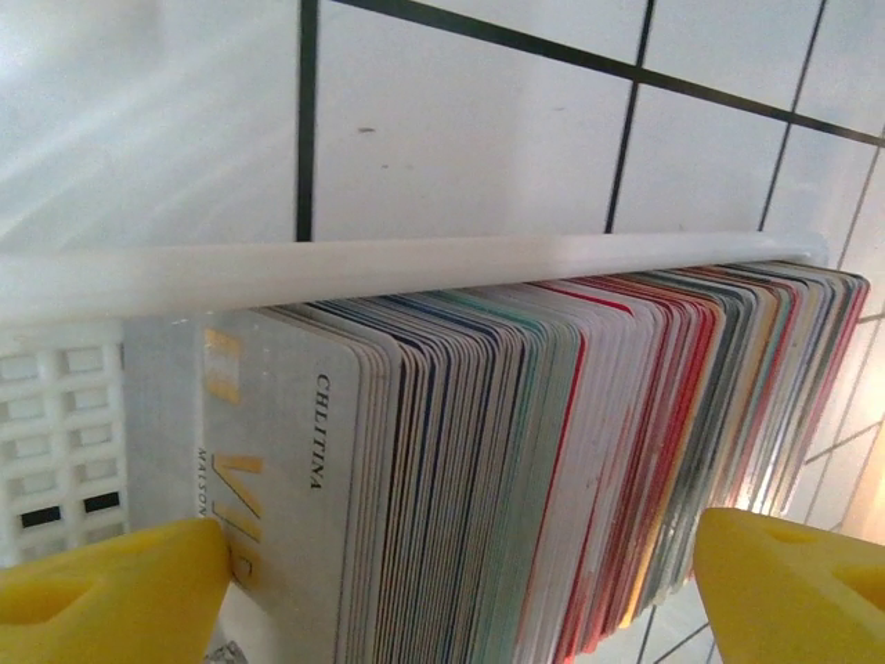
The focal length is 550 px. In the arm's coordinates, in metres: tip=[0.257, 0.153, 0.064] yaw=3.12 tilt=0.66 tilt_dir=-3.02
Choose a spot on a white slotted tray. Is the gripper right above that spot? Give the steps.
White slotted tray: pixel (56, 415)
Going straight down, the gripper lands at: (321, 419)
Gap right in the picture ~ -0.049 m
Gap up in the picture ~ 0.020 m
Picture right, in the arm's axes = (cos(yaw), sin(yaw)) = (cos(3.12), sin(3.12)) = (-1.000, 0.022)
Picture up, in the arm's axes = (-sin(yaw), cos(yaw)) = (-0.022, -1.000)
Move = gap right * picture right + gap up * picture up = -0.049 * (-1.000, 0.022) + 0.020 * (-0.022, -1.000) = (0.049, -0.021) m
Target = tip + move = (0.257, 0.153) + (0.049, -0.021) = (0.306, 0.132) m
Distance to move = sqrt(0.049**2 + (-0.021)**2) = 0.053 m
Lined up (within 0.02 m)? 0.053 >= 0.02, so no
